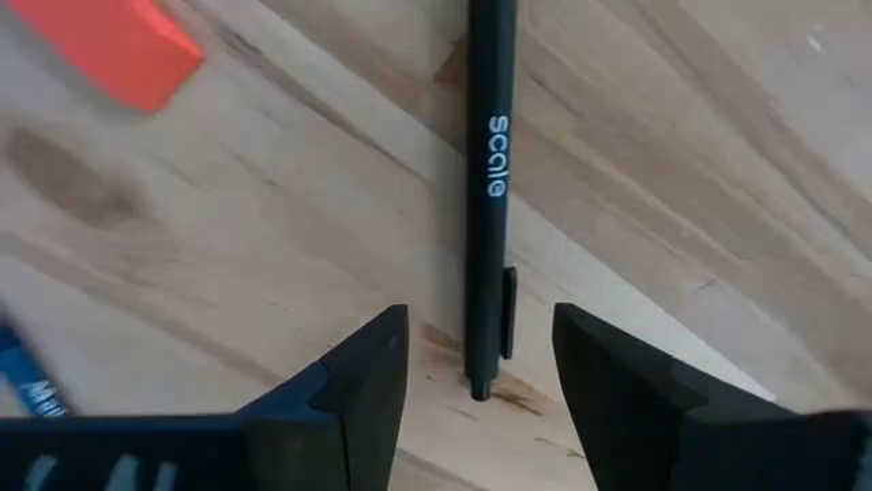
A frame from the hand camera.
In the eye-in-hand camera, the up/down gap between the gripper's aim and the black pen at (487, 191) is 31 mm up.
The along-axis distance from the fingertips to the red eraser at (130, 49) works out to 11 mm.
Aiming the tool tip at the red eraser at (130, 49) without moving forward requires 81 mm left and 63 mm up.
Only counting the approach direction, the black pen at (487, 191) is forward of the fingertip plane by 6 mm.
